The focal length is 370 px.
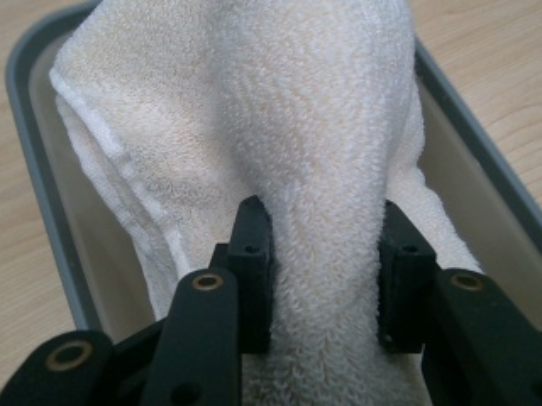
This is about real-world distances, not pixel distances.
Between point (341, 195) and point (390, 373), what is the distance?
0.131 feet

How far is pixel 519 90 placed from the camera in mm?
272

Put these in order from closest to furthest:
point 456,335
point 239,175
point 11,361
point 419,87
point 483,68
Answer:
point 456,335
point 239,175
point 419,87
point 11,361
point 483,68

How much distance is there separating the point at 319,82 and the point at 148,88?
0.214 ft

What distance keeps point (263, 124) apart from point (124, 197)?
0.224 feet

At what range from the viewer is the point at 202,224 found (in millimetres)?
121

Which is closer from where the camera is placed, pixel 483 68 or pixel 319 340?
pixel 319 340

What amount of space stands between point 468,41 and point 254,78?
26.7 cm

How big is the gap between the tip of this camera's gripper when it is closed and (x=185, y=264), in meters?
0.042

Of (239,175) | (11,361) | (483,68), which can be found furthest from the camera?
(483,68)

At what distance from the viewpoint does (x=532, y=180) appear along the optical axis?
25.1 cm

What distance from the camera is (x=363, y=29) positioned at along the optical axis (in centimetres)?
9.5

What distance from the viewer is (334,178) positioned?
0.085m

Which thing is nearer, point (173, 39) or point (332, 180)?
point (332, 180)

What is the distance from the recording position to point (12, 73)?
0.596 ft

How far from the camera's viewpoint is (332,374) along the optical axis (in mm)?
74

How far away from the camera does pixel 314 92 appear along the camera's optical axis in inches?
3.53

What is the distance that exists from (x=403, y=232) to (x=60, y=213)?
0.150 m

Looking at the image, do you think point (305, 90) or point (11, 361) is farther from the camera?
point (11, 361)

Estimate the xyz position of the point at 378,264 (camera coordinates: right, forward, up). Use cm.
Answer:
(2.4, 8.3, -1.4)

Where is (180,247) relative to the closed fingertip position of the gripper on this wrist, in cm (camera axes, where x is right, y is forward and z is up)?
(-4.1, 0.9, -0.7)

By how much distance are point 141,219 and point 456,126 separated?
14.8 centimetres

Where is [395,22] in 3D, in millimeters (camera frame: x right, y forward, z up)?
(38, 112, 55)

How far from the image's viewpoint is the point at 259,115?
9.3cm

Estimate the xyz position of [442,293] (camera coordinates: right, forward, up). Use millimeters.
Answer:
(32, 68, -17)

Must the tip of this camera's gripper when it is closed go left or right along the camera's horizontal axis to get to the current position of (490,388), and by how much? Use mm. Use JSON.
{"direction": "right", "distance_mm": 19}

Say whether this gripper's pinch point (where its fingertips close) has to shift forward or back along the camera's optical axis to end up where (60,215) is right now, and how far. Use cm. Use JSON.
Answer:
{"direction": "forward", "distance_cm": 5.2}
